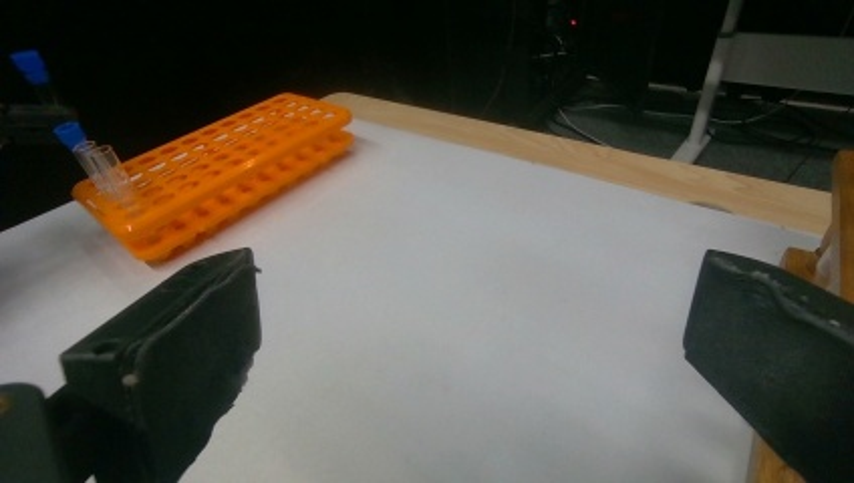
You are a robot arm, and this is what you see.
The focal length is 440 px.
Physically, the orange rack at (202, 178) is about 23.5 cm in length.
